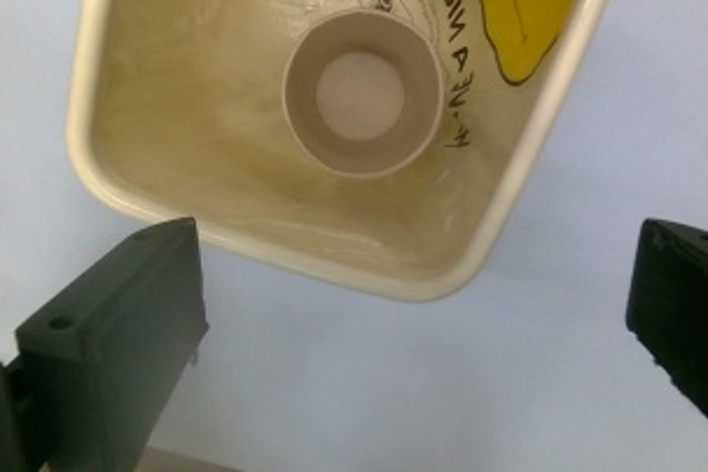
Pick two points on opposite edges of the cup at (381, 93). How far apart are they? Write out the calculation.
Real size: about 8.7 cm
Edges: (283, 93), (442, 93)
Size in the image = 442 - 283 = 159 px
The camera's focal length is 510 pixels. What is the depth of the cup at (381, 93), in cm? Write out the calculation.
Distance from the camera = focal length * real size / size in the image = 510 * 8.7 / 159 = 27.9 cm
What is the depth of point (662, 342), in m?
0.089
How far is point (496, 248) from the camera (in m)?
0.341
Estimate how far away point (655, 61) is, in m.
0.311
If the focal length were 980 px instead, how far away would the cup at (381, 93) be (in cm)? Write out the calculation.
Distance from the camera = focal length * real size / size in the image = 980 * 8.7 / 159 = 53.6 cm
